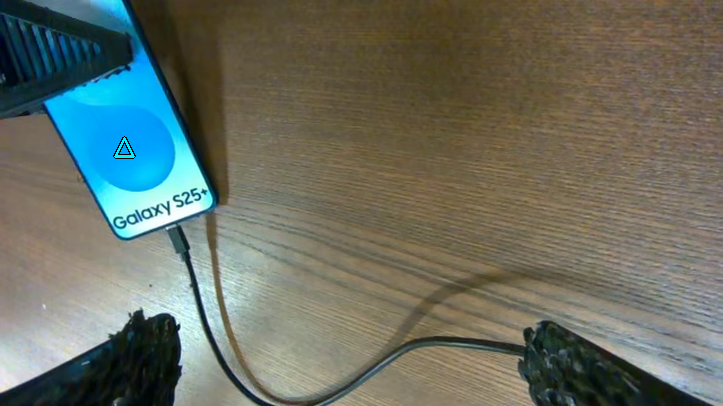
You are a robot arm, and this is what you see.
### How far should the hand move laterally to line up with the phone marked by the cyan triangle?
Best guess: 15.4 centimeters left.

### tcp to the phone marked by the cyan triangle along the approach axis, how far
Still 15.9 centimeters.

